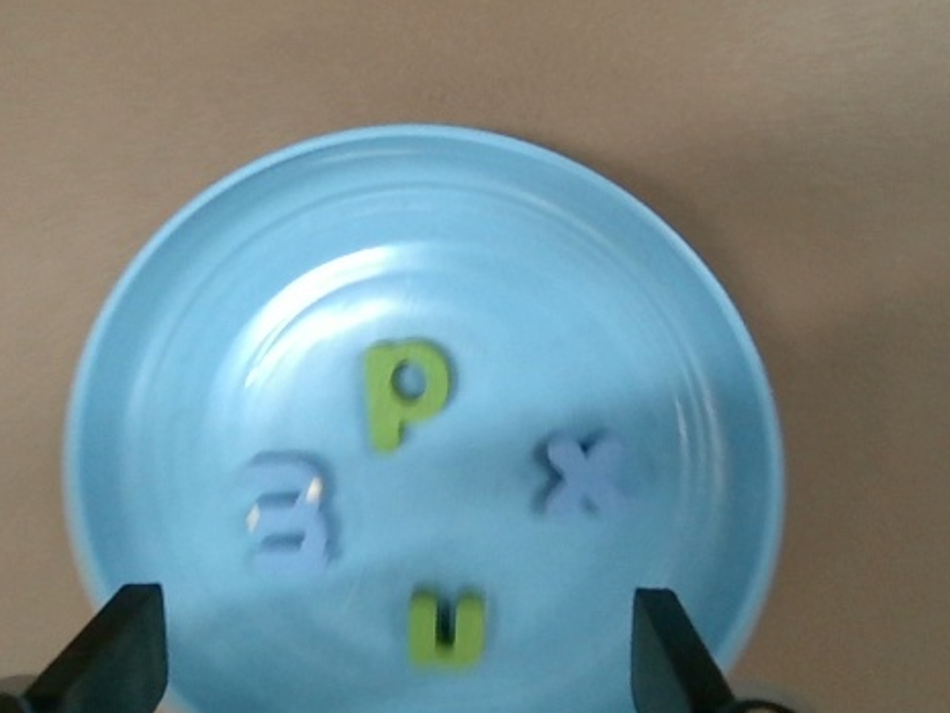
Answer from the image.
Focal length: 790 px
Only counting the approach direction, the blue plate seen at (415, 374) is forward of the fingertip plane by 0.077 m.
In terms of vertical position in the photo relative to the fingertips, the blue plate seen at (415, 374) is further up.
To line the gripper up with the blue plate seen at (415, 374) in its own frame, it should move 0.001 m to the right and 0.043 m up.
